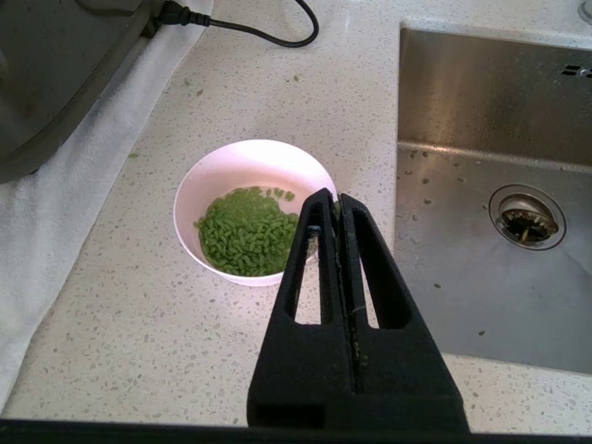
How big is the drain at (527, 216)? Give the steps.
True size: about 10.4 cm
Edges: (489, 204), (564, 229)
Size in the image = sqrt((564 - 489)^2 + (229 - 204)^2) = 79 px
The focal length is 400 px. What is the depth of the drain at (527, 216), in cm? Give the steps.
Depth = focal length * true size / size in the image = 400 * 10.4 / 79 = 52.7 cm
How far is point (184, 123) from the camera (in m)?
0.371
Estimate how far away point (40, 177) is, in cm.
33.2
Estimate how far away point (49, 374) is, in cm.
26.8
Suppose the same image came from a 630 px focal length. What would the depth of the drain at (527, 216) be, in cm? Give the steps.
Depth = focal length * true size / size in the image = 630 * 10.4 / 79 = 82.9 cm
